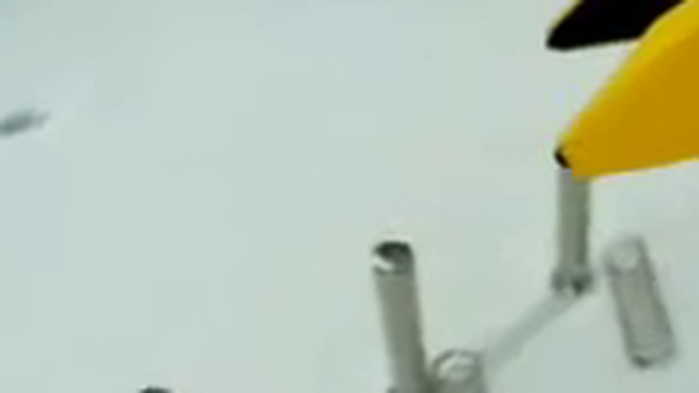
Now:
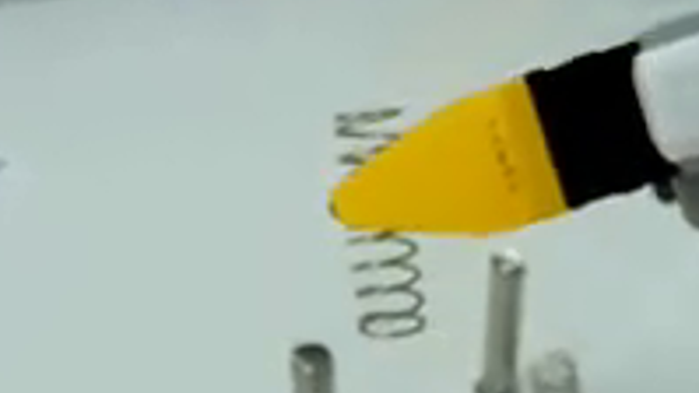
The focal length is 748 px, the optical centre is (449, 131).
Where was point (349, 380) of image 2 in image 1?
[429, 276]
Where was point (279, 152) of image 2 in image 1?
[323, 69]
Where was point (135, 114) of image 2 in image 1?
[173, 50]
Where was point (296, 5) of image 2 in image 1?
out of view
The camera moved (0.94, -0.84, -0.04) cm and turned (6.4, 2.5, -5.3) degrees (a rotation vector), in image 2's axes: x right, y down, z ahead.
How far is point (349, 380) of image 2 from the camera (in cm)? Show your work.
Same point in image 1: (429, 276)
Lens distortion: too large to triangulate
Depth ~ 26.1 cm
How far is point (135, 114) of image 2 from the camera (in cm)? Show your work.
Same point in image 1: (173, 50)
Lens distortion: too large to triangulate
Depth ~ 51.5 cm
